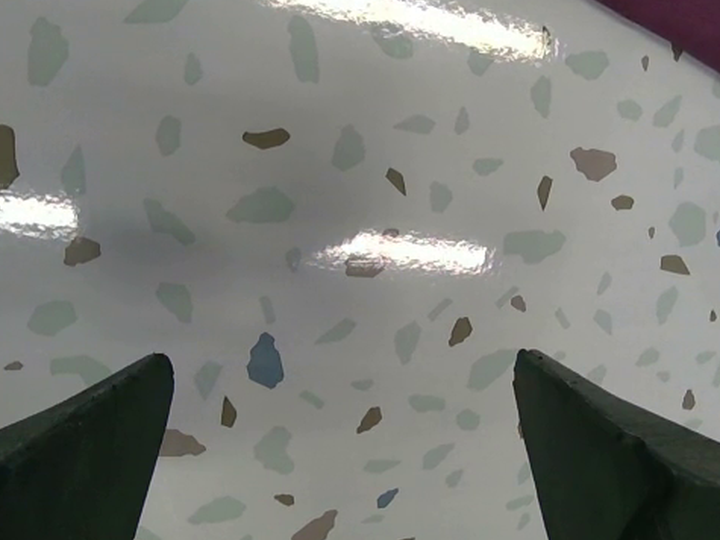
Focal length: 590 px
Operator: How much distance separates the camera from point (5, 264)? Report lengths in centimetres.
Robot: It's about 17.4 cm away.
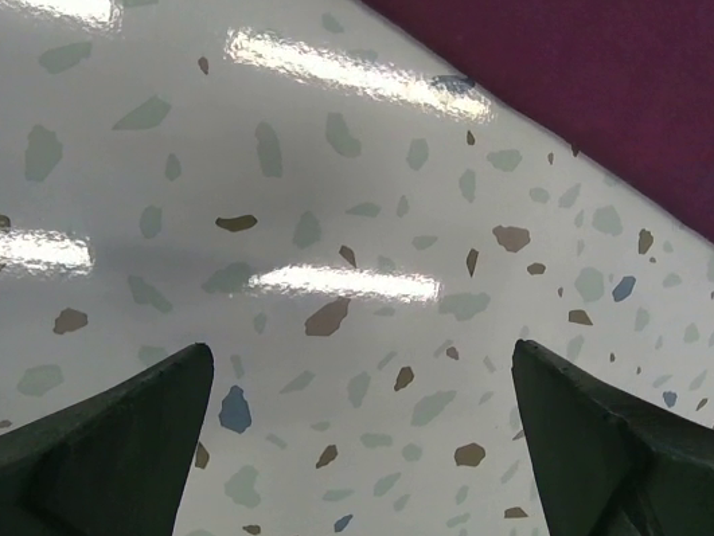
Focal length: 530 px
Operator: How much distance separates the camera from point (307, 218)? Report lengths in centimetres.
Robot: It's about 19.9 cm away.
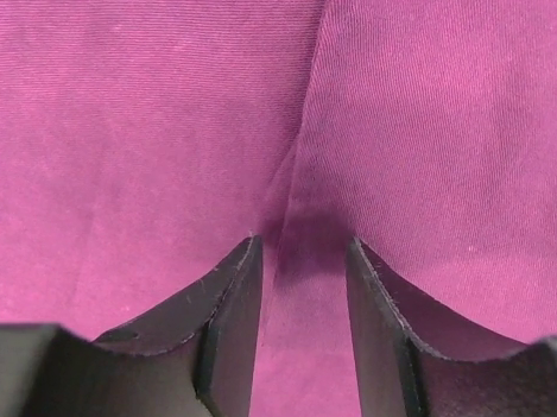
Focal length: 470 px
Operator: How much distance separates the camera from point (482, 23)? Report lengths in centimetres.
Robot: It's about 12.3 cm away.
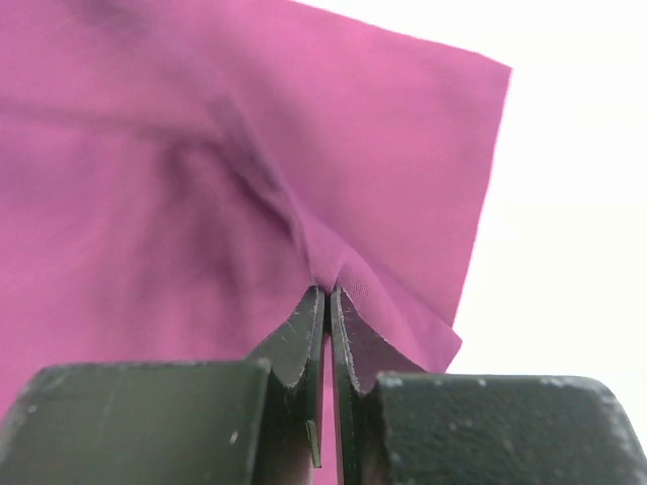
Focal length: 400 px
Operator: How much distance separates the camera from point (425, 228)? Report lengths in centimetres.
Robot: It's about 24.0 cm away.
